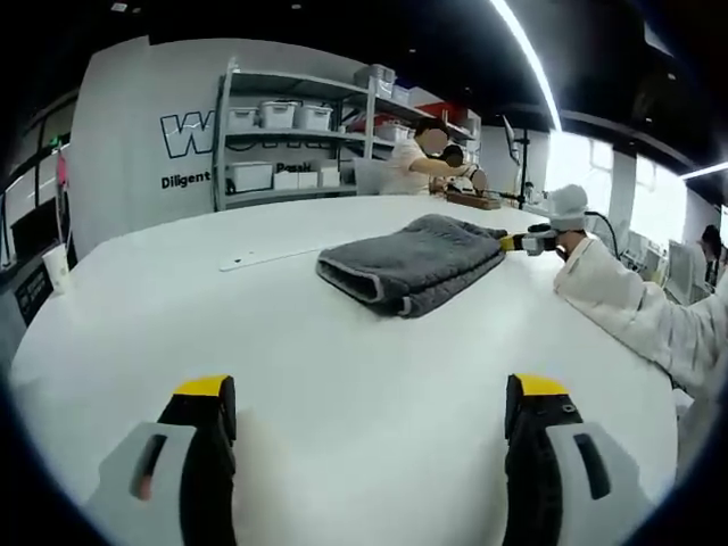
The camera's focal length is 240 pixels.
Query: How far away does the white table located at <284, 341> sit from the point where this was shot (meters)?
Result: Roughly 0.182 m from the viewpoint.
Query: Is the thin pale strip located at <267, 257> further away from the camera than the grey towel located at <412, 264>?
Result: Yes.
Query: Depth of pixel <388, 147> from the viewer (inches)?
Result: I'd estimate 121.9 in.
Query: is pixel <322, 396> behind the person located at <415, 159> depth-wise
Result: No.
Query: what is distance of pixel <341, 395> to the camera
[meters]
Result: Around 0.138 m.
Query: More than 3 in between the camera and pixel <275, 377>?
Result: Yes.
